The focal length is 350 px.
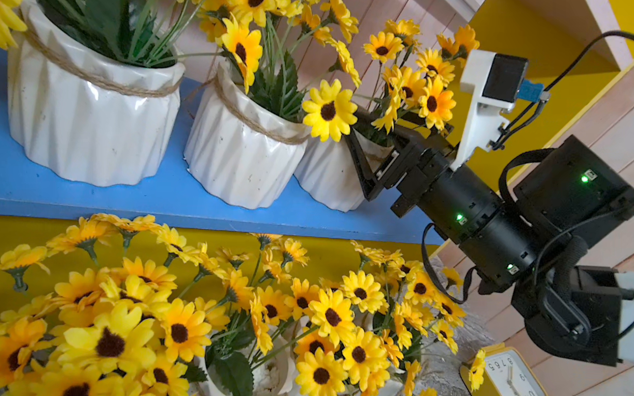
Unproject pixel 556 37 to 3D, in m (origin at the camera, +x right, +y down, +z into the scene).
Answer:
(0.273, -0.169, 0.405)

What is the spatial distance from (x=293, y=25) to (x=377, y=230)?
210 mm

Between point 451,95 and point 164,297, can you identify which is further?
point 451,95

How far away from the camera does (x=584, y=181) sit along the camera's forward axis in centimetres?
25.1

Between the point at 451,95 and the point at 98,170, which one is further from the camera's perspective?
the point at 451,95

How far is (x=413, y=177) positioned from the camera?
11.42 inches

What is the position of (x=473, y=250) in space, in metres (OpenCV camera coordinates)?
(0.139, 0.045, 0.303)

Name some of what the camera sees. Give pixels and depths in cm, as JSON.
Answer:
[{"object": "yellow clock", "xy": [510, 388], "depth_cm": 51.0}]

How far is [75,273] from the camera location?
20.3cm

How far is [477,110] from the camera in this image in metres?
0.288

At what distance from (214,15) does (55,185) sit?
0.141m

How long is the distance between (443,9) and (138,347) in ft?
2.366

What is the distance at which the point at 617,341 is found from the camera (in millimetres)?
248

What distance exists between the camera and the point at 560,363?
630 millimetres

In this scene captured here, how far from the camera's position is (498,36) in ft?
1.515

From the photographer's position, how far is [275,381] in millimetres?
263

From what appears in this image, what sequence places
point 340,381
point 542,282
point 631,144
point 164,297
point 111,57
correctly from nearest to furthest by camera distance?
point 164,297, point 111,57, point 340,381, point 542,282, point 631,144

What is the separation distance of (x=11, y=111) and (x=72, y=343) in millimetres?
144
